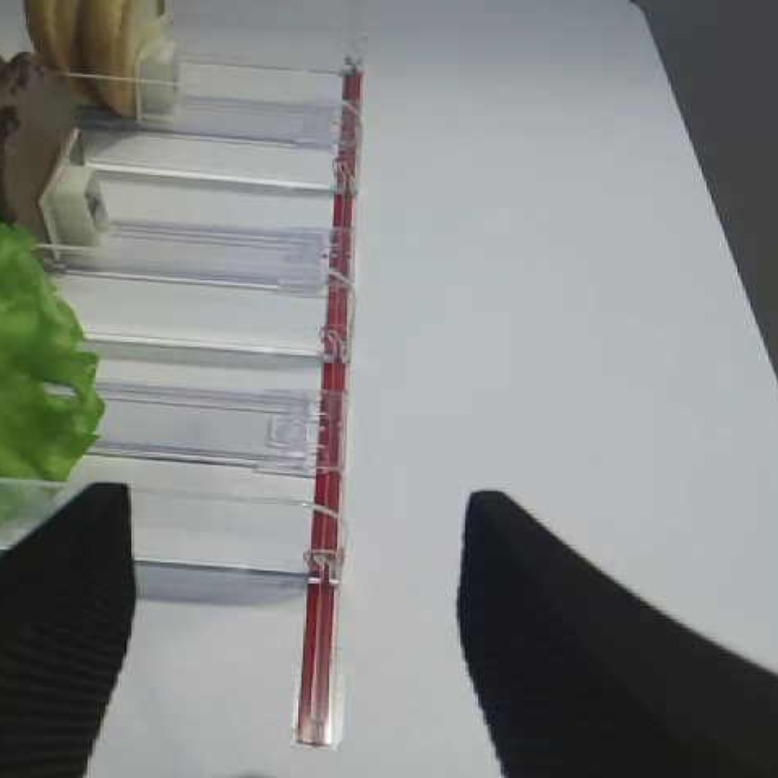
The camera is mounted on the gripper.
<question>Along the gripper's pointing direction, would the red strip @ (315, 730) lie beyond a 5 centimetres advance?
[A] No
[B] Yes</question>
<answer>[B] Yes</answer>
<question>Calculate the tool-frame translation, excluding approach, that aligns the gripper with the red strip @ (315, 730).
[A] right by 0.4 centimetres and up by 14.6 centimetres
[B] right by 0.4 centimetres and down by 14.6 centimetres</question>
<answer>[B] right by 0.4 centimetres and down by 14.6 centimetres</answer>
